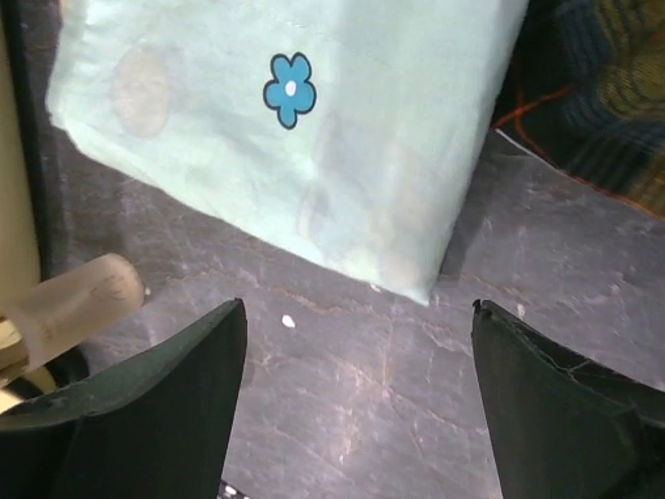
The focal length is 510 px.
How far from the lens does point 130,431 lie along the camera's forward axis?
0.08 meters

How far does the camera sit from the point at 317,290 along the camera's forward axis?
0.757ft

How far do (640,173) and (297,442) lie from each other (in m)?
0.22

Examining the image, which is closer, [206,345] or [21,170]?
[206,345]

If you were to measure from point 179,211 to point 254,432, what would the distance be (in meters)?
0.13

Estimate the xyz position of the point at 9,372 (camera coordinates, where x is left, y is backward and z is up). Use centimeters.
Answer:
(14.7, -24.1, -5.6)

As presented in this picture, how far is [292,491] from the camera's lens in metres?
0.30

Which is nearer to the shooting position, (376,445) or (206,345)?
(206,345)

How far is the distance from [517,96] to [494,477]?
0.17m

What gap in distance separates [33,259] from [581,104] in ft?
1.02

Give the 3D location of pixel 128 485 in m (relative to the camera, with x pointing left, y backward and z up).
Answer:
(0.030, -0.077, -0.035)

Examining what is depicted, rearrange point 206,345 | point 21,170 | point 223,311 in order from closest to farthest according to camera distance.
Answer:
1. point 206,345
2. point 223,311
3. point 21,170

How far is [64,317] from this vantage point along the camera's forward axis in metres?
0.26

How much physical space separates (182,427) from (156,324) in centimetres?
22.0

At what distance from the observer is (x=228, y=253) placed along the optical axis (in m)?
0.25

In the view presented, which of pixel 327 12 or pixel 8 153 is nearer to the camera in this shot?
pixel 327 12

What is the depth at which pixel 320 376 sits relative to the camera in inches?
9.89

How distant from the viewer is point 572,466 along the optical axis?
76mm

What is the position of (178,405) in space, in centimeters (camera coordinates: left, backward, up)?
(2.8, -9.5, -2.9)

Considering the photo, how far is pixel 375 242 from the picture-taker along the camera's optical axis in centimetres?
17.9

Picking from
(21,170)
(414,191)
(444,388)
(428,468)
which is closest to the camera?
(414,191)

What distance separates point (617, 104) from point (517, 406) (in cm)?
6.7

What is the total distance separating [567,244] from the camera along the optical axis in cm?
16.6
